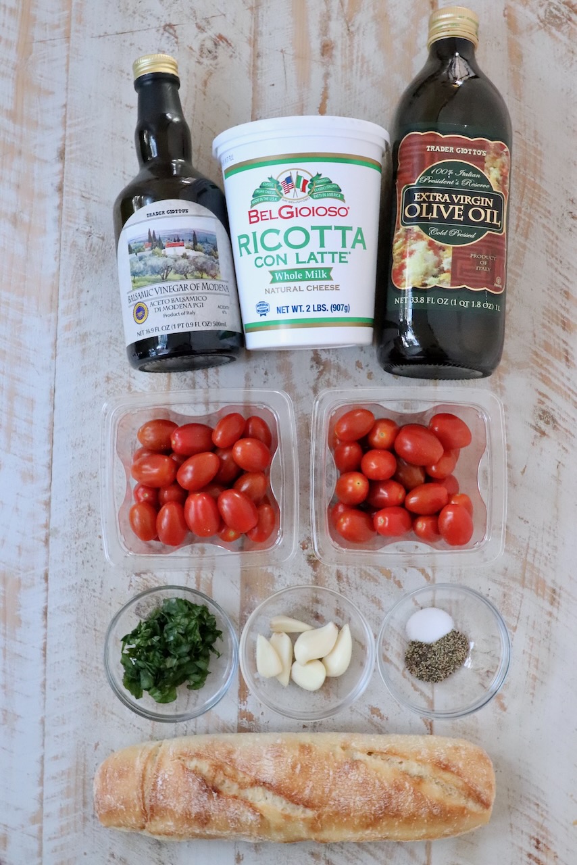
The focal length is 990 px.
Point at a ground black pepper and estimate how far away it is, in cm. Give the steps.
Pixel: (437, 657)
Endpoints: (407, 668), (468, 645)
Span in pixels = √((468 - 407)² + (668 - 645)²) = 65 px
Actual span ≈ 4.7 cm
Depth = focal length · actual span / span in pixels = 990 · 4.7 / 65 = 71.6 cm
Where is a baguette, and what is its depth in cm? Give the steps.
Pixel: (298, 788)
Endpoints: (94, 788), (492, 788)
Span in pixels = 492 - 94 = 398 px
Actual span ≈ 27.1 cm
Depth = focal length · actual span / span in pixels = 990 · 27.1 / 398 = 67.4 cm
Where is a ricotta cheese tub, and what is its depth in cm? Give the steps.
Pixel: (305, 228)
Endpoints: (299, 117), (310, 348)
Span in pixels = √((310 - 299)² + (348 - 117)²) = 231 px
Actual span ≈ 15.1 cm
Depth = focal length · actual span / span in pixels = 990 · 15.1 / 231 = 64.7 cm
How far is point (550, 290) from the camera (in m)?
0.724
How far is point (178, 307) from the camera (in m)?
0.650
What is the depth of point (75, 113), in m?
0.733
